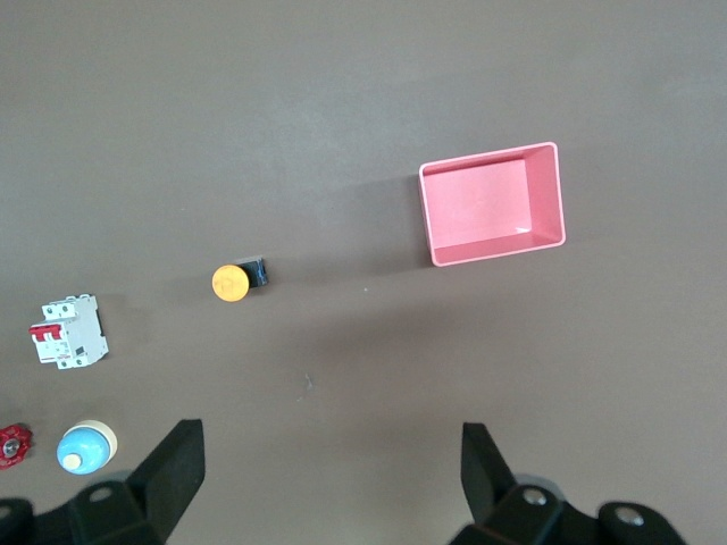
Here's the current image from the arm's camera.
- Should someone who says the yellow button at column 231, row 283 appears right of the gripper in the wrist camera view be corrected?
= yes
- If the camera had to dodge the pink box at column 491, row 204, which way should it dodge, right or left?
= left
